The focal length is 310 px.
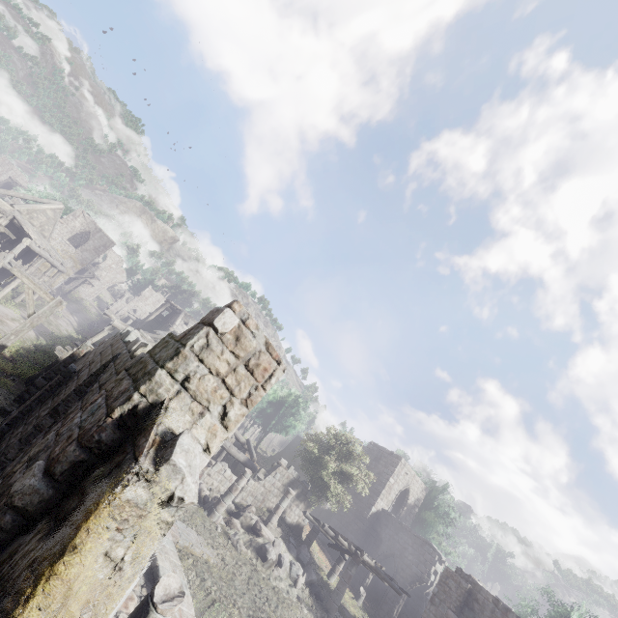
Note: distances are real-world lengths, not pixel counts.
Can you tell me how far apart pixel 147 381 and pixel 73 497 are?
122 centimetres

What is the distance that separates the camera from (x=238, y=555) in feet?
47.7

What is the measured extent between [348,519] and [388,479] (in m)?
5.03

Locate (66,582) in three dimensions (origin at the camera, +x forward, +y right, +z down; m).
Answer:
(2.27, -1.78, 2.01)

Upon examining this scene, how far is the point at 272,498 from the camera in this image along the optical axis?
20812 millimetres

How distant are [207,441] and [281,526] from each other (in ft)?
64.8

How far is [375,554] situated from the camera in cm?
2542

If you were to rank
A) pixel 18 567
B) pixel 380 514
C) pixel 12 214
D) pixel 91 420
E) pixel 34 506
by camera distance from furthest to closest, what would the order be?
pixel 380 514
pixel 12 214
pixel 91 420
pixel 34 506
pixel 18 567

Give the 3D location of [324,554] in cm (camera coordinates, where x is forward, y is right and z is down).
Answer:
(2406, 124, 1914)

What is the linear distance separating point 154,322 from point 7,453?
40.8 metres

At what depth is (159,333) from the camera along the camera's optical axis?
31.4 metres

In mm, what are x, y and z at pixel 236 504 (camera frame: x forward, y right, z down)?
(18969, -4475, 12004)

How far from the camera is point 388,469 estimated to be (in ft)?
95.6

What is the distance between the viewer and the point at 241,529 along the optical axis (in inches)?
651

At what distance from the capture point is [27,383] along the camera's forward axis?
1575cm

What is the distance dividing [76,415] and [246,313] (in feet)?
8.76

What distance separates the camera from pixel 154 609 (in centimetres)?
502

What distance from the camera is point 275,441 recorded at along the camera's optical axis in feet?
173

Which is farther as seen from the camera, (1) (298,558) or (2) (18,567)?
(1) (298,558)

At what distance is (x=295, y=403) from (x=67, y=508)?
32.8 m

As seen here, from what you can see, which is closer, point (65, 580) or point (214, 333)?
point (65, 580)

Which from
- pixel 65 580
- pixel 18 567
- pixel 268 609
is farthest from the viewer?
pixel 268 609
